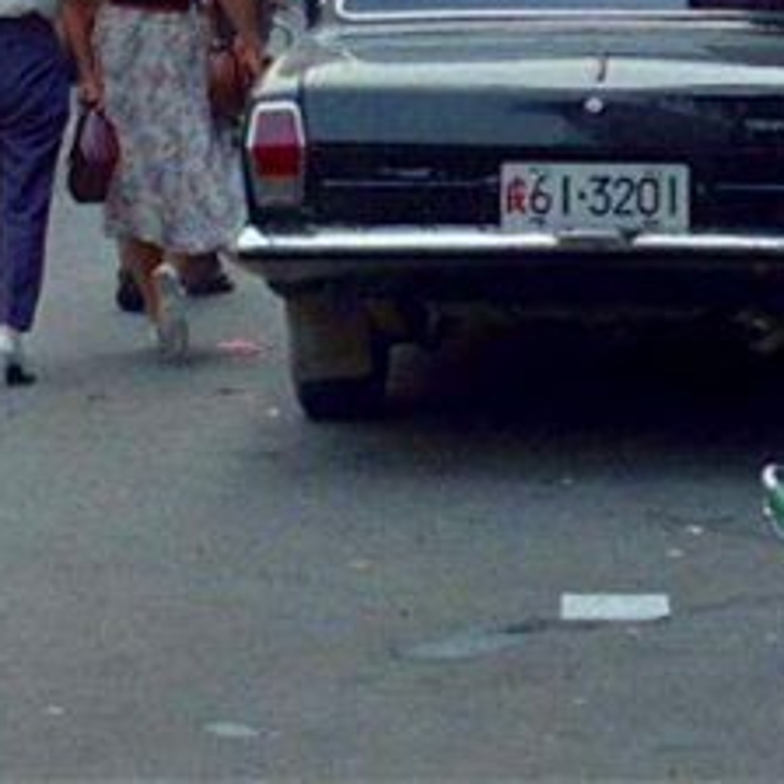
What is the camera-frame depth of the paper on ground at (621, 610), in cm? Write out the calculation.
Edge pixels: (558, 607), (672, 607)
Actual size across the view ≈ 23.5 cm
Size in pixels = 672 - 558 = 114 px
Focal length ≈ 3980 px
Distance = focal length × actual size / size in pixels = 3980 × 23.5 / 114 = 820.4 cm
